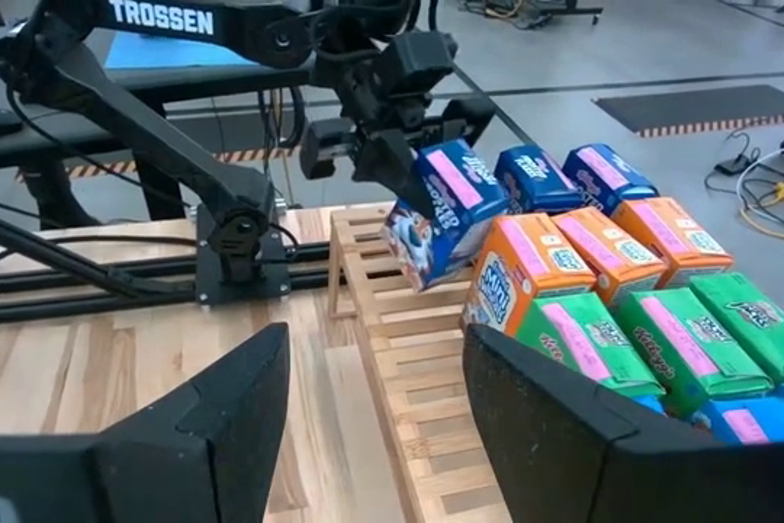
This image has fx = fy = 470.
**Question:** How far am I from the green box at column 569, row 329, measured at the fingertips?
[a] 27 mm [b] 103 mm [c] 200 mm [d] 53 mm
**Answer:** [c]

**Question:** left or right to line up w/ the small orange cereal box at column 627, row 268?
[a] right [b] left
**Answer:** [a]

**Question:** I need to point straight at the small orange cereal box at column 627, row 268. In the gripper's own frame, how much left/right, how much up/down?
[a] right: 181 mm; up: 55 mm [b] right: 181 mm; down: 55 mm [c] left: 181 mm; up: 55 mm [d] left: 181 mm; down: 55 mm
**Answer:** [b]

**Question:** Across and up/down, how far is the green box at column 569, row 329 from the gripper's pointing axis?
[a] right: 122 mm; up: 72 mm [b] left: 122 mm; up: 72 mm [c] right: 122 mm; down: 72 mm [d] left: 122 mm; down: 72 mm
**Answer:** [c]

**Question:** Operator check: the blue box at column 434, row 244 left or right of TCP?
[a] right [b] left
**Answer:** [a]

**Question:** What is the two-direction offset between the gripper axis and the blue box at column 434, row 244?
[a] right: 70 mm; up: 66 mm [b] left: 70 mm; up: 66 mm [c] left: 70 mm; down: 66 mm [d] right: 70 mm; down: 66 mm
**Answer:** [d]

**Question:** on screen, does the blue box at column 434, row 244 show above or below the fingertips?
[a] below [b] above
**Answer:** [b]

